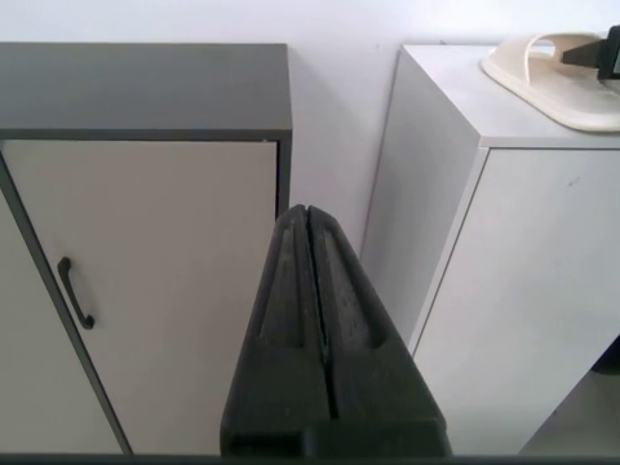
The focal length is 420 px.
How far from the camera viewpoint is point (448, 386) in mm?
689

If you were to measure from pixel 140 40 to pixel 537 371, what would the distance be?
2.571 ft

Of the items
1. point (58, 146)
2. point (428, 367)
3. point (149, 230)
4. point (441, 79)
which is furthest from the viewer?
point (428, 367)

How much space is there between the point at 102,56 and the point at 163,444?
68.3 centimetres

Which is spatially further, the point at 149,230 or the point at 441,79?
the point at 441,79

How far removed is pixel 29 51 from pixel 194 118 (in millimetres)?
354

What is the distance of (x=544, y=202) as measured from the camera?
1.516ft

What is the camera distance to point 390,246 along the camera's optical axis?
2.306ft

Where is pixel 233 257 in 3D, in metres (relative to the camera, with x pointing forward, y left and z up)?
(0.486, 0.090, -0.029)

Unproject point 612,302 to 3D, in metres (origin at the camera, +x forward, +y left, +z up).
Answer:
(0.583, -0.388, -0.091)

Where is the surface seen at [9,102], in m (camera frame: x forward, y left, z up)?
(0.419, 0.314, 0.136)

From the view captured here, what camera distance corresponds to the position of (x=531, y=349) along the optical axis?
2.095 ft

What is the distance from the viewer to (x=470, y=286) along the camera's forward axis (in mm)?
538

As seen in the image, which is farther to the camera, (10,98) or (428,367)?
(428,367)

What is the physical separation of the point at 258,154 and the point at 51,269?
11.64 inches

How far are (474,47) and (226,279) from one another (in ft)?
1.661

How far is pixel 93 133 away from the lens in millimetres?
382

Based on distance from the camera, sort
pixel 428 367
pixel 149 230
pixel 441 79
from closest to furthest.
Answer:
pixel 149 230 → pixel 441 79 → pixel 428 367

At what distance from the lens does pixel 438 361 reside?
0.640 m

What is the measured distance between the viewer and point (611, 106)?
45.2cm

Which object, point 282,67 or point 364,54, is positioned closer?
point 282,67

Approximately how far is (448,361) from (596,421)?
584 millimetres

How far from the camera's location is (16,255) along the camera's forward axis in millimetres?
463
